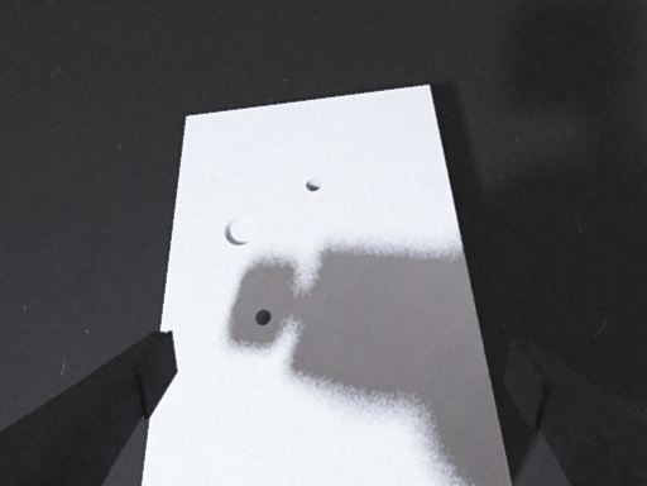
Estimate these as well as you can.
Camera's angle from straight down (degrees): 25°
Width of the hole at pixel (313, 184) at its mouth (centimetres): 0.7 cm
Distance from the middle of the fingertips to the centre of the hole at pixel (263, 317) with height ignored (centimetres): 3.5 cm
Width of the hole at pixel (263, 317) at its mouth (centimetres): 0.6 cm
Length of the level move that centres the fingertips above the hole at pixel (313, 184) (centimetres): 7.5 cm
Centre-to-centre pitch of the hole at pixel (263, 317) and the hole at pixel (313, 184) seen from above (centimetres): 5.8 cm
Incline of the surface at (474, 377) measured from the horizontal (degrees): 0°
